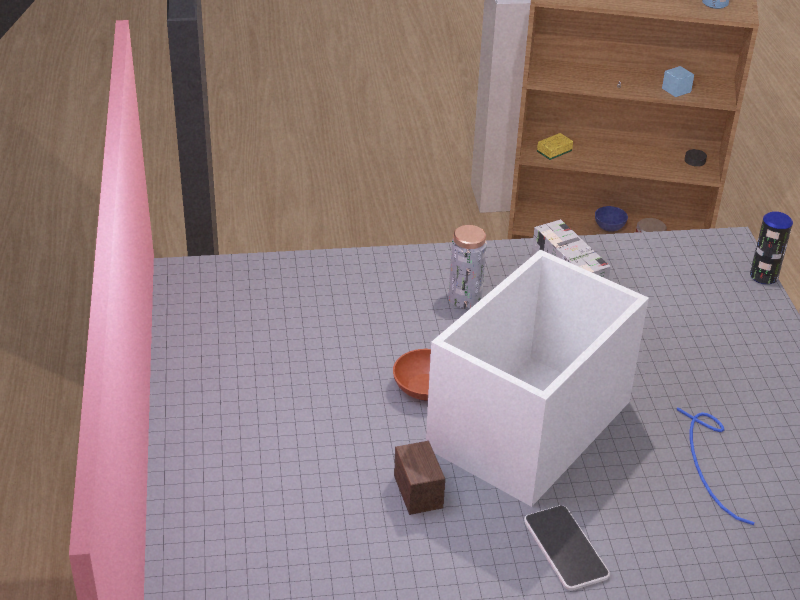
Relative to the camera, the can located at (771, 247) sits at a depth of 2.38 m.
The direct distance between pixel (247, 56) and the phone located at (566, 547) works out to 3.52 m.
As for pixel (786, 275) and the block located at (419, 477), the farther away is pixel (786, 275).
